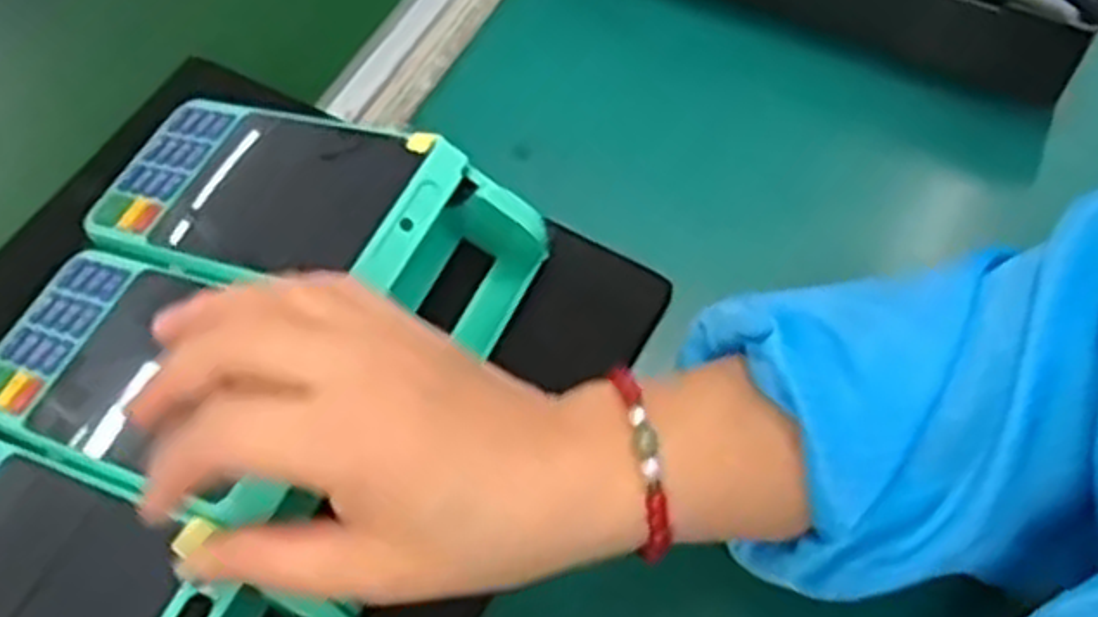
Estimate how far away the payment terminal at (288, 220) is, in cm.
42.9
